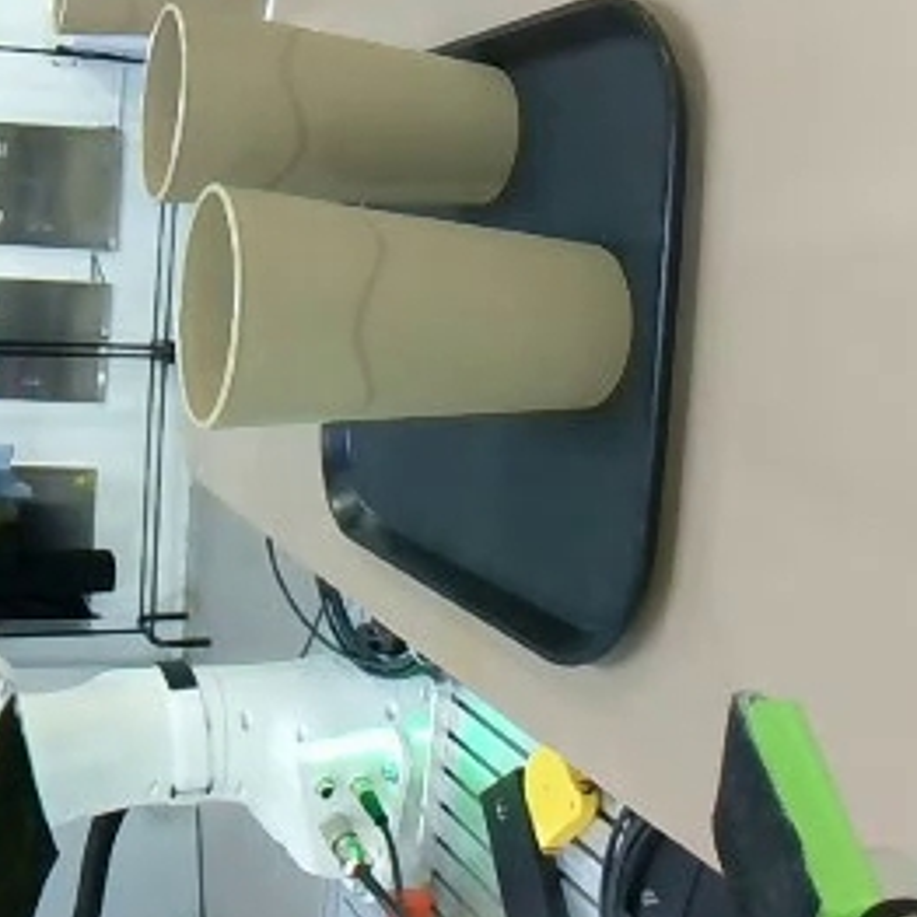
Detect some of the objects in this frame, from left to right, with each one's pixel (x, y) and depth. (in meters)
1. beige cup: [232, 99]; 0.499 m
2. beige cup: [292, 309]; 0.414 m

